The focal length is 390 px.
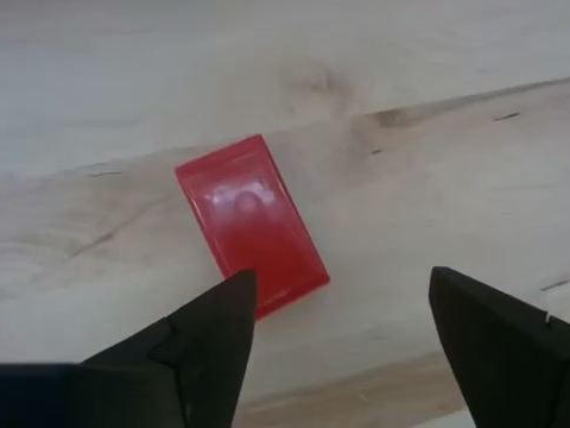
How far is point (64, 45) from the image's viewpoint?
0.164 m

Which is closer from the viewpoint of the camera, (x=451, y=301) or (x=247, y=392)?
(x=451, y=301)

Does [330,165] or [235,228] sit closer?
[235,228]

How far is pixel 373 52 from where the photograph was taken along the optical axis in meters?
0.174

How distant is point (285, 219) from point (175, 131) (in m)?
0.061

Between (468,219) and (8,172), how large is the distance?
7.52 inches

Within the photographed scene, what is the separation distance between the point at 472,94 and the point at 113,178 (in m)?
0.163

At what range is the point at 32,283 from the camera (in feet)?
0.498

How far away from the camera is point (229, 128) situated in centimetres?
16.5

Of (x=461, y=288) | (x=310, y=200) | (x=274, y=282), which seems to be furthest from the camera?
(x=310, y=200)

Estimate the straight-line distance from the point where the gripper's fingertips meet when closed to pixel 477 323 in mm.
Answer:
38

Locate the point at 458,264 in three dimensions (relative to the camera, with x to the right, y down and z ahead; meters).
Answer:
(0.077, 0.022, 0.165)

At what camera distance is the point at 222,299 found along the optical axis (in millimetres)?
84

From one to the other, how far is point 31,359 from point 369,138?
16.0cm

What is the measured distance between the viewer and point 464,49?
178mm

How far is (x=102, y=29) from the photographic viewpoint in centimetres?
16.7

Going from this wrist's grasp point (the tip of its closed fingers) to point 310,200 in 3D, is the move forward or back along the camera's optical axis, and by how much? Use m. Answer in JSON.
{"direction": "forward", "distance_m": 0.055}

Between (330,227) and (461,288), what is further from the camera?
(330,227)

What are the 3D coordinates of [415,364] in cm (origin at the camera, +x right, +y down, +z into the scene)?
(5.5, 6.4, 15.8)

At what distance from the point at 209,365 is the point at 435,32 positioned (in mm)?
178

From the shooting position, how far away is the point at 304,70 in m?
0.171

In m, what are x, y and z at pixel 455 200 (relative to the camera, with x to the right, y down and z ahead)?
(0.077, -0.006, 0.168)

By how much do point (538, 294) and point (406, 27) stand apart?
13.8 cm

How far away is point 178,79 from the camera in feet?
0.545

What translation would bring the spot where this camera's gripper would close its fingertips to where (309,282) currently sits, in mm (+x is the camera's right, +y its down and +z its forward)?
(-9, 6, 37)

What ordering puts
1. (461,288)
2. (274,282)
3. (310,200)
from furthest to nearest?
1. (310,200)
2. (274,282)
3. (461,288)

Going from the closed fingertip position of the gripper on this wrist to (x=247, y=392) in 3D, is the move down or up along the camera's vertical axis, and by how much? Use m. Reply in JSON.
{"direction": "down", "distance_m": 0.050}
